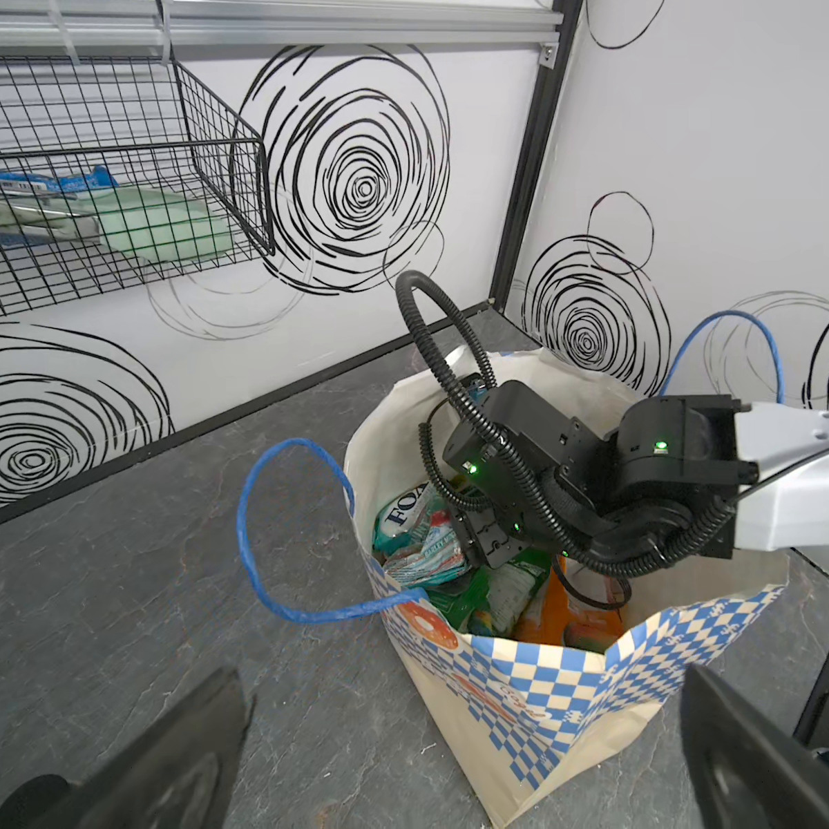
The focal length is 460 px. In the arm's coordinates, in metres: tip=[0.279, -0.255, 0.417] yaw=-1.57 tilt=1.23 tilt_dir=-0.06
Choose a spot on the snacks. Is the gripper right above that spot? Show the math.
Snacks: at (499, 593)
Spot straight below the gripper: below the picture
Gap right in the picture ≈ 0.082 m
Gap up in the picture ≈ 0.157 m
Picture right, in the arm's axes = (cos(yaw), sin(yaw)) = (cos(-1.57), sin(-1.57)) = (0.001, -1.000)
Picture up, in the arm's axes = (-sin(yaw), cos(yaw)) = (1.000, 0.001)
Move = gap right × picture right + gap up × picture up = 0.082 × (0.001, -1.000) + 0.157 × (1.000, 0.001) = (0.157, -0.082) m
New position = tip + move = (0.279, -0.255) + (0.157, -0.082) = (0.436, -0.337) m
Length of the move = √(0.157² + (-0.082)²) = 0.177 m
Lined up (within 0.02 m)? 0.177 ≥ 0.02, so no
